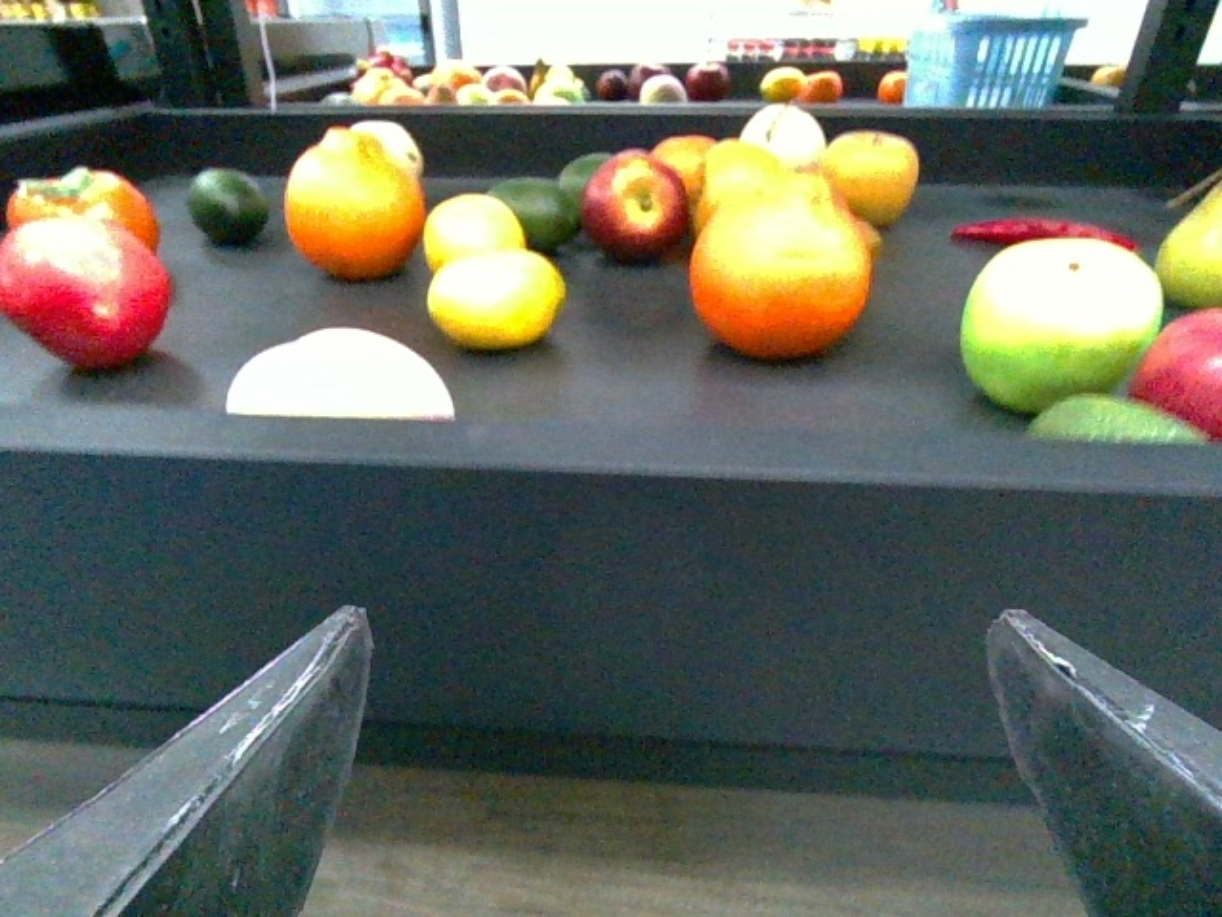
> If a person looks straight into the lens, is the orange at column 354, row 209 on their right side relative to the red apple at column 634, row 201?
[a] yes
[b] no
[a] yes
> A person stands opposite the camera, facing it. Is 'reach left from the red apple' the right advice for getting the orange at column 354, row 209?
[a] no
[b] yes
[a] no
